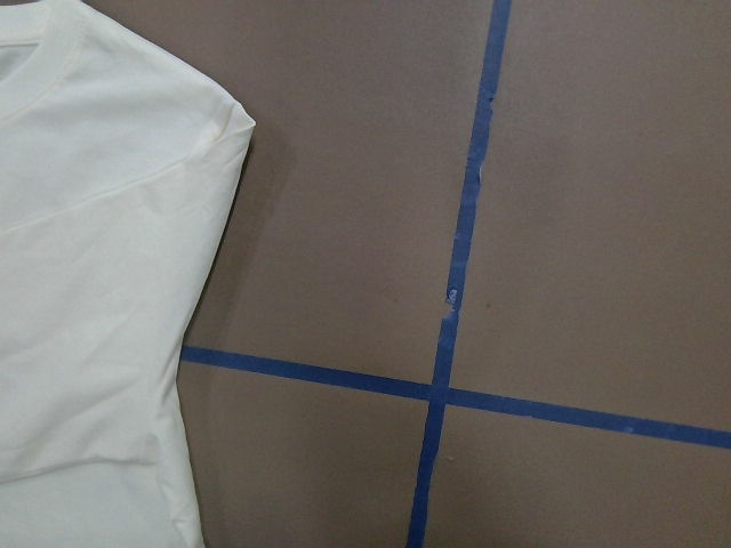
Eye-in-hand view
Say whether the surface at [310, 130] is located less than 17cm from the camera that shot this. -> no
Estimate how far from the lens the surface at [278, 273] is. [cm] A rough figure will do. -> 32cm
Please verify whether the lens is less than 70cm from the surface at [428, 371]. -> yes
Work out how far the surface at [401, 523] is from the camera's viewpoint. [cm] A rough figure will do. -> 32cm
